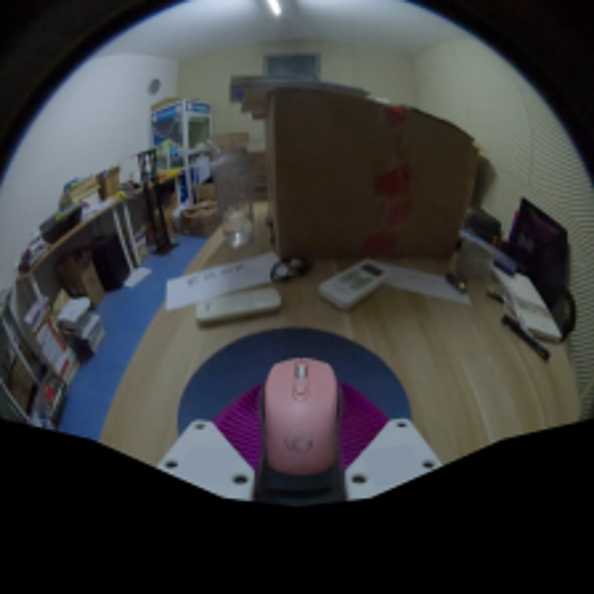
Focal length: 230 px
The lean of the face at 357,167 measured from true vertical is 0 degrees.
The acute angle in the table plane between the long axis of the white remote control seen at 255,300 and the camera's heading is 76 degrees.
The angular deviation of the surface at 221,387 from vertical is 88 degrees.
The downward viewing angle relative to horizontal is 38 degrees.
